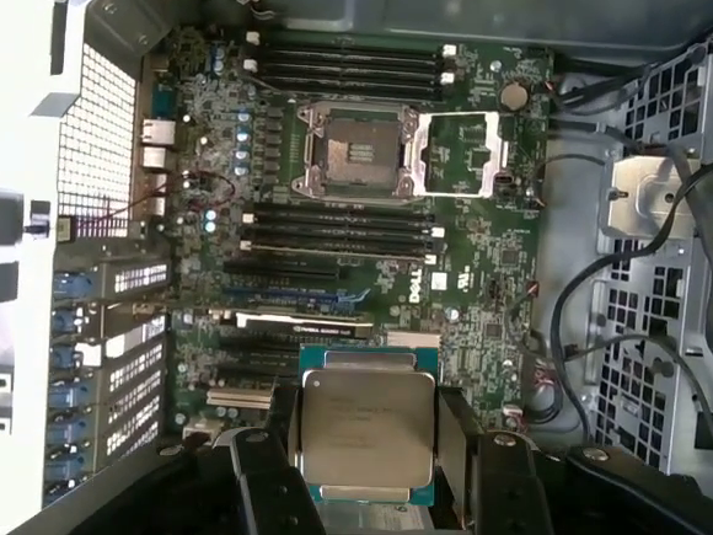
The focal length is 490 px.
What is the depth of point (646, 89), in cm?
36.0
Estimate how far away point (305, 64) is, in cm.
37.5
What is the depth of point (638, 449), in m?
0.334
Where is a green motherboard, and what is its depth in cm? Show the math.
Location: (358, 207)
Endpoints: (167, 228), (536, 243)
Span in the image = √((536 - 167)² + (243 - 228)²) = 369 px
Actual span ≈ 29.0 cm
Distance = focal length × actual span / span in the image = 490 × 29.0 / 369 = 38.5 cm
